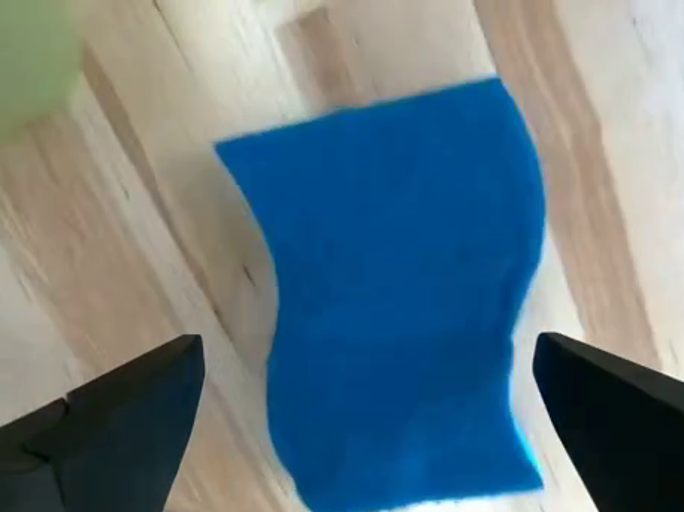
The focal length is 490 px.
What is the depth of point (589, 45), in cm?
10.7
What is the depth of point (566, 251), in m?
0.121
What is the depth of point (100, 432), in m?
0.067
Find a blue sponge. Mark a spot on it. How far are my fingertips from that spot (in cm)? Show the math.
Where the fingertips would meet: pixel (379, 351), depth ≈ 10.9 cm
Blue sponge: pixel (390, 187), depth ≈ 11.5 cm
Ahead = object depth - fingertip depth = 11.5 - 10.9 = 0.6 cm
Right of the fingertips ≈ 0.3 cm
Down from the fingertips ≈ -3.8 cm
Distance = √(ahead² + right² + down²) = √(0.6² + 0.3² + (-3.8)²) = 3.9 cm
